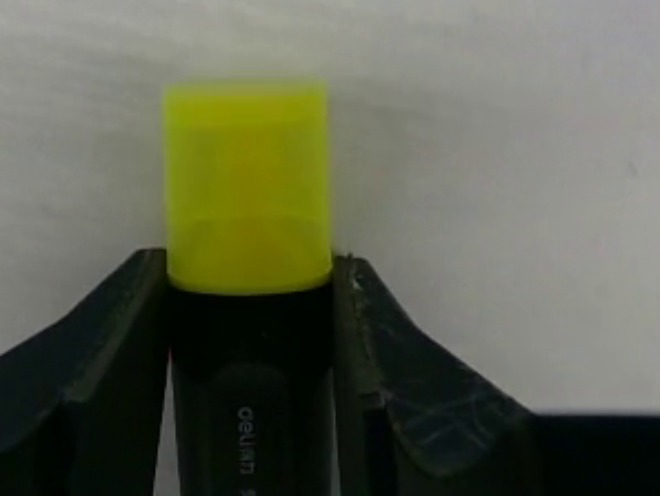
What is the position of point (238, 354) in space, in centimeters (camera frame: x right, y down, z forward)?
(-1.4, 1.6, 13.3)

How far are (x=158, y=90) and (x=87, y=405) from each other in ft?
0.247

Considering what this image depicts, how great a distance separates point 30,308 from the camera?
0.515 feet

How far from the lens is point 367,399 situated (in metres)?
0.088

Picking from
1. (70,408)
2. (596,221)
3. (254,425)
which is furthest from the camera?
(596,221)

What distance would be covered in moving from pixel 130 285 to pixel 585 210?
0.273 feet

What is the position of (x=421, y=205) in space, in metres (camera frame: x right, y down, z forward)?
(0.016, -0.008, 0.157)

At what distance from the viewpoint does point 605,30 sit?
0.489ft

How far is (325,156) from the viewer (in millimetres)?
140

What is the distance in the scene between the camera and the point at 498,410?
85mm

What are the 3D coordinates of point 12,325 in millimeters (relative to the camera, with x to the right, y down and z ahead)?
(-58, 14, 158)

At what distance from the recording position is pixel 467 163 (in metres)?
0.155

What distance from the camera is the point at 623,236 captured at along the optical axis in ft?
0.530

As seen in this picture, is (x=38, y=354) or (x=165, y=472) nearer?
(x=38, y=354)

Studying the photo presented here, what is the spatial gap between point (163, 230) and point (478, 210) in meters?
0.056

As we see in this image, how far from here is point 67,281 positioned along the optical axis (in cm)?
15.6

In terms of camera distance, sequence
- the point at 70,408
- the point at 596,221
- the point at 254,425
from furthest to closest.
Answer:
the point at 596,221 → the point at 254,425 → the point at 70,408

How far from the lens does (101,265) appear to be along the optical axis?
0.510 feet

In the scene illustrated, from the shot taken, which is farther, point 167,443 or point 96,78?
point 167,443

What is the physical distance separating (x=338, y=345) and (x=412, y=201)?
2.31 inches

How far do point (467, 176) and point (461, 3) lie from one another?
30 millimetres

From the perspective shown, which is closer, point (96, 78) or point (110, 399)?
point (110, 399)

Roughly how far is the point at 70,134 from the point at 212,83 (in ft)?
0.086
